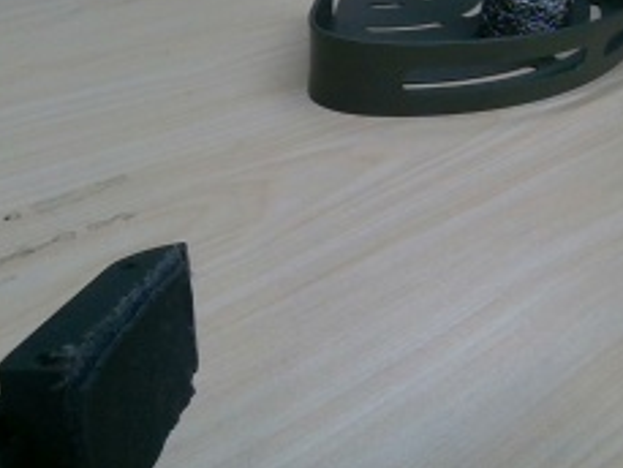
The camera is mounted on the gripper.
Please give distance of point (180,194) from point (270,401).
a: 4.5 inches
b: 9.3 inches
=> a
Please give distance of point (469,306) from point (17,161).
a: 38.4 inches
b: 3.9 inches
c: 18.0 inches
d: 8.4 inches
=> d
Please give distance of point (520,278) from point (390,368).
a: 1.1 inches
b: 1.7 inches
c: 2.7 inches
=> c
